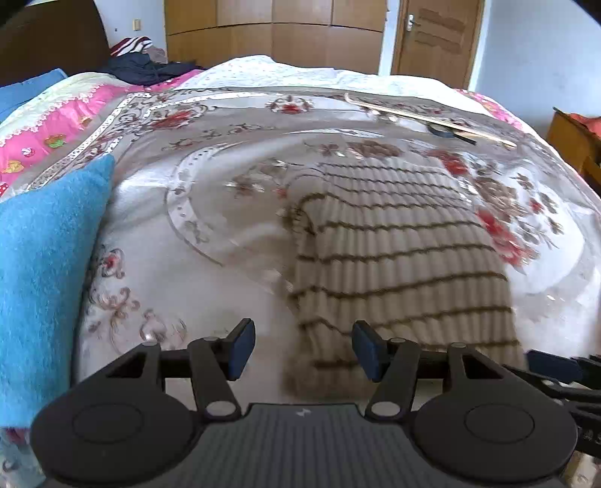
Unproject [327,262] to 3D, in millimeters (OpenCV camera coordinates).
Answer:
(16, 1, 188)

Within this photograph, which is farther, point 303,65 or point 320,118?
point 303,65

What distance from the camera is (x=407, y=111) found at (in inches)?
24.68

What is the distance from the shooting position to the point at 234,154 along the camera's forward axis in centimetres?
36.1

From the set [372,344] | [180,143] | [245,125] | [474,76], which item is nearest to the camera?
[372,344]

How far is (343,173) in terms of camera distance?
0.874 feet

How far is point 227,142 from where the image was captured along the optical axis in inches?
15.75

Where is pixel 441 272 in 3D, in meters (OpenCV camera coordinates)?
(0.101, 0.009, 0.187)

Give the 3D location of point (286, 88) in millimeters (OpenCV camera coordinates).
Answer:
(-45, -464, 652)

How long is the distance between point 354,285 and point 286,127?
401 millimetres

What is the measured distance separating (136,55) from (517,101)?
2.74 m

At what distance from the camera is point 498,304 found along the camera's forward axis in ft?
0.57

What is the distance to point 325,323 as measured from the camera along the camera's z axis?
0.16m

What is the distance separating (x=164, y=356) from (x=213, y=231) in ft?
0.63

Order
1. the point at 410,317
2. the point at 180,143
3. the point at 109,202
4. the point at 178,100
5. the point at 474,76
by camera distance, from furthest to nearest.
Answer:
the point at 474,76
the point at 178,100
the point at 180,143
the point at 109,202
the point at 410,317

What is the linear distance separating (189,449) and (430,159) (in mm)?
382

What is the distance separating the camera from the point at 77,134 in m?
0.46

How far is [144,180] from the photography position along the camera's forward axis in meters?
0.31

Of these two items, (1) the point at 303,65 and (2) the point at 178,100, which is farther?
(1) the point at 303,65

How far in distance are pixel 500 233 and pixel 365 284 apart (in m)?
0.25

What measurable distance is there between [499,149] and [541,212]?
0.763ft

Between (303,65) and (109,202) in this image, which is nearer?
(109,202)

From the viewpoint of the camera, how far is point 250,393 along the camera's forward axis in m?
0.16
